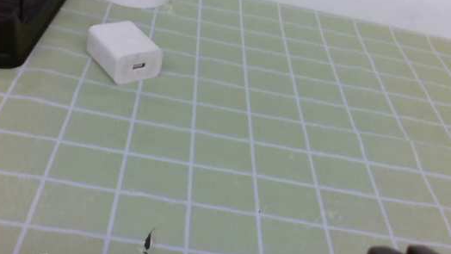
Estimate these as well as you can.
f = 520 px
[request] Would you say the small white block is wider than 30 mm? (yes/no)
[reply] yes
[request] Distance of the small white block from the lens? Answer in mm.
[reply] 439 mm
